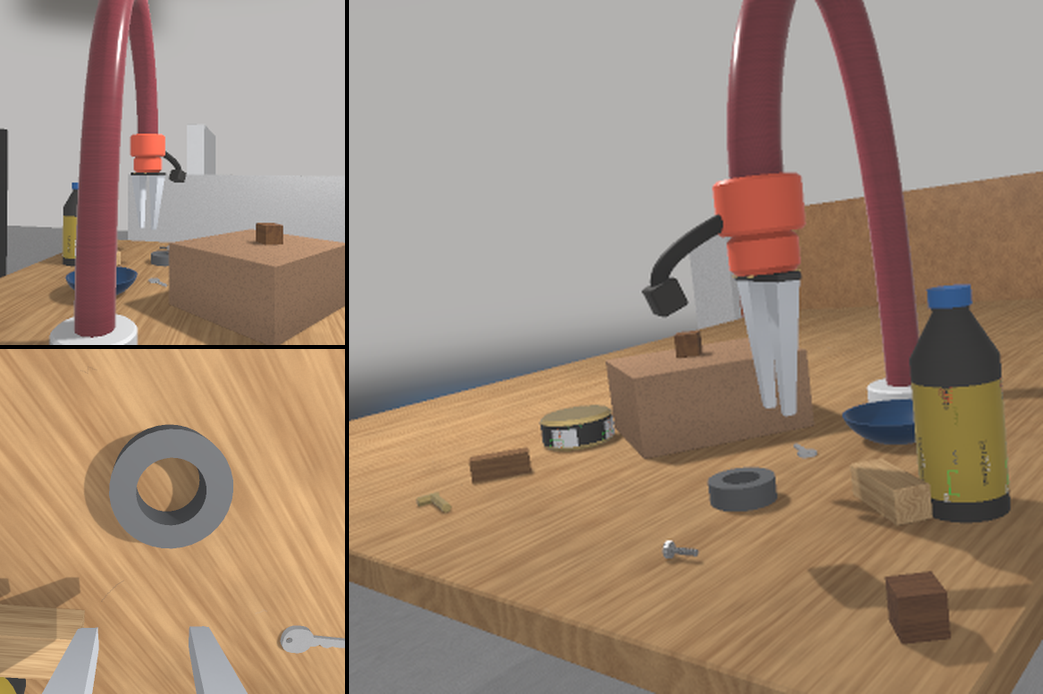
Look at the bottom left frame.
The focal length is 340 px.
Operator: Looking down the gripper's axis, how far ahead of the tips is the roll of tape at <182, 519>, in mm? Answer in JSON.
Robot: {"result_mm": 58}
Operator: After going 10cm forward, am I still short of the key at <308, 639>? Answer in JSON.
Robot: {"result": false}
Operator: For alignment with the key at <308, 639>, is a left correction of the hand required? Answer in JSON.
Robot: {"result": false}
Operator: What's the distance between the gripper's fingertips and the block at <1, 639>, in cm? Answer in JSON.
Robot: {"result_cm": 9.4}
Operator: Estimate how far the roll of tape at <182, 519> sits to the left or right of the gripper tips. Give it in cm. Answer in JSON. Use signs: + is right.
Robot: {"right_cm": 1.9}
